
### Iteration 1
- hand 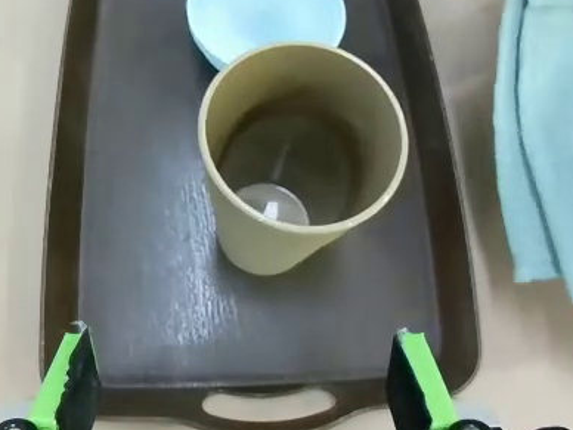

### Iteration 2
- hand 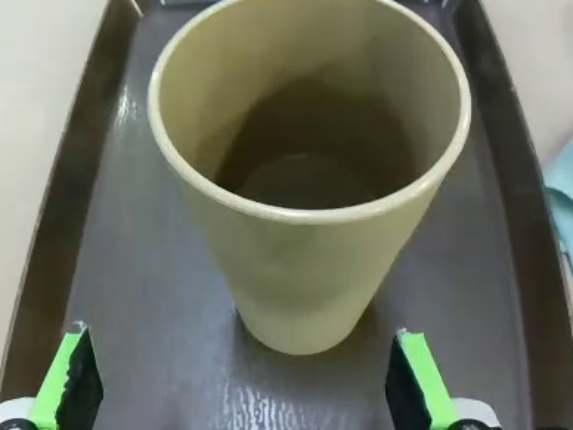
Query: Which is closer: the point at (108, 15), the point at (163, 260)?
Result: The point at (163, 260).
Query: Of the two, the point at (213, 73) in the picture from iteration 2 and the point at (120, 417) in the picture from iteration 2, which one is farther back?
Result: The point at (120, 417) in the picture from iteration 2.
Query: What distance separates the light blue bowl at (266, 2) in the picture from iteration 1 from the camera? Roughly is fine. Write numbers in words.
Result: Thirty-six centimetres.
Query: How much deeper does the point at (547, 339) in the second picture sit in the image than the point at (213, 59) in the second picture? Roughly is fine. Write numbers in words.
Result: Nine centimetres.
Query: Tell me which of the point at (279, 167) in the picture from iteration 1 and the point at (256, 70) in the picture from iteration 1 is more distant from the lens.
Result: The point at (279, 167) in the picture from iteration 1.
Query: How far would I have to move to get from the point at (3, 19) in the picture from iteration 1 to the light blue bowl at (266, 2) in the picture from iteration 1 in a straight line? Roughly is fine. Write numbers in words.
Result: Twenty-three centimetres.
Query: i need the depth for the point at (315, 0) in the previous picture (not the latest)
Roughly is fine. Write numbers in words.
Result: Thirty-seven centimetres.
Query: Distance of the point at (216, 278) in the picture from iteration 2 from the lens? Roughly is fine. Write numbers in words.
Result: Twenty-eight centimetres.
